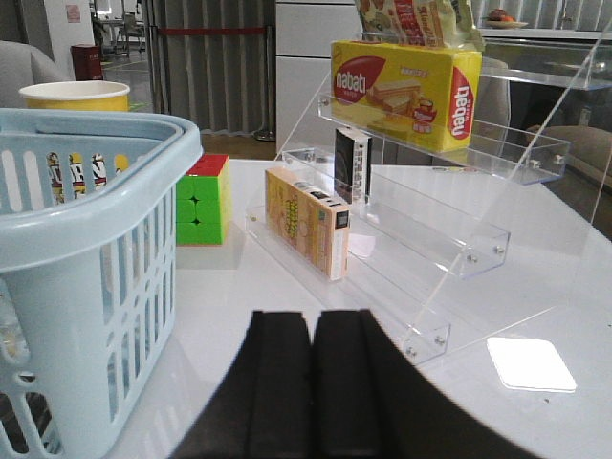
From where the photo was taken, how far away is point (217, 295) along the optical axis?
0.486 metres

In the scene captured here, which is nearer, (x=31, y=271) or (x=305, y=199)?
(x=31, y=271)

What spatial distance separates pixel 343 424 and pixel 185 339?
0.368 m

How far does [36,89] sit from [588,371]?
64.0 centimetres

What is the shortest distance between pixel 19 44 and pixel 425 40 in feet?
5.058

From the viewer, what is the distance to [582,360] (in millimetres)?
406

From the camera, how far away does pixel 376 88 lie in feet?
1.690

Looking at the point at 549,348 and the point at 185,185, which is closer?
the point at 549,348

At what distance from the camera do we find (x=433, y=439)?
0.068 meters

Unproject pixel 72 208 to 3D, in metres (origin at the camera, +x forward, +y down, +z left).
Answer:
(0.205, -0.004, 0.100)

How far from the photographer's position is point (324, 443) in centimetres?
7.3

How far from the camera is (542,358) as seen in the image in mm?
409

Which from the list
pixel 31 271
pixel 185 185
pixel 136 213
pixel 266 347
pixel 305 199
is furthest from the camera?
pixel 185 185

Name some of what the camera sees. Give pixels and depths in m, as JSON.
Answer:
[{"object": "small dark box", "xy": [353, 165], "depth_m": 0.500}, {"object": "coloured cube", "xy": [203, 200], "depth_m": 0.558}, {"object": "yellow nabati box", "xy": [406, 86], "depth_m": 0.474}, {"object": "orange box", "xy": [306, 220], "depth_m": 0.518}]

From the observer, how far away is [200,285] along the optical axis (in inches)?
19.78

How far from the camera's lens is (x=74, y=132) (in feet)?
1.279

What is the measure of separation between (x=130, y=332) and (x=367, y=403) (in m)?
0.262

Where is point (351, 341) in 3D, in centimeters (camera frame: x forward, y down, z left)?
(9.9, 2.6, -1.0)
